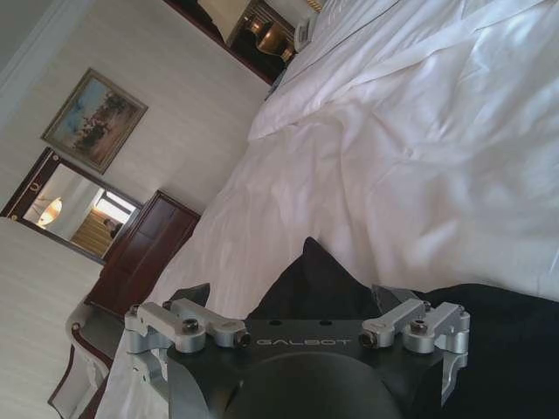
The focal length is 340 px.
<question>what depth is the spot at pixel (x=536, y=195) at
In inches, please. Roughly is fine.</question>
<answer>About 10 inches</answer>
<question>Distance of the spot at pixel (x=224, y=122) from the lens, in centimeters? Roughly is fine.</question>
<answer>About 361 centimeters</answer>
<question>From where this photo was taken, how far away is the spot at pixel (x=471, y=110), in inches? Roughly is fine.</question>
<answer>About 15 inches</answer>
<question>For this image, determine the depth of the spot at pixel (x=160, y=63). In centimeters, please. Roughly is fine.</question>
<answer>About 338 centimeters</answer>
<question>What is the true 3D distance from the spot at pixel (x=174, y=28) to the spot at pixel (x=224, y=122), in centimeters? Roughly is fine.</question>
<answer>About 103 centimeters</answer>
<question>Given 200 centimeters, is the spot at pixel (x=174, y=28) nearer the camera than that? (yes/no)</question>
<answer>No</answer>
